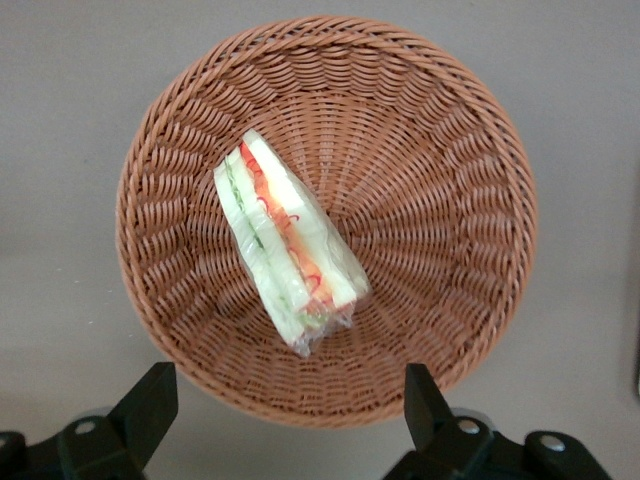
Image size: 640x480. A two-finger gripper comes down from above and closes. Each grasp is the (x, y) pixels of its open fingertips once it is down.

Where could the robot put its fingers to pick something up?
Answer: [[246, 300], [344, 220]]

